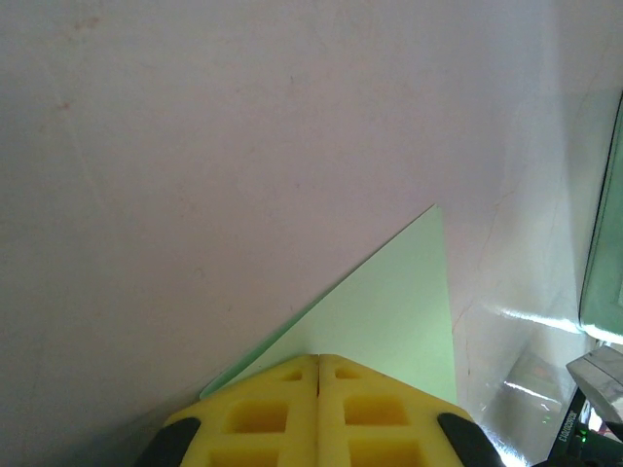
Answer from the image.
quick check: the spot at pixel (x=362, y=361) or the spot at pixel (x=206, y=357) closer to cam?
A) the spot at pixel (x=362, y=361)
B) the spot at pixel (x=206, y=357)

B) the spot at pixel (x=206, y=357)

Along the viewing direction, how far away is the spot at pixel (x=281, y=123)?
A) 5.4 inches
B) 9.1 inches
C) 3.1 inches
D) 1.8 inches

C) 3.1 inches

i need the depth for the spot at pixel (x=189, y=166)
A) 5.3 inches
B) 21.1 inches
C) 10.5 inches
D) 2.6 inches

D) 2.6 inches

From the camera, how far is the spot at pixel (x=291, y=102)?
A) 3.2 inches
B) 4.6 inches

A) 3.2 inches

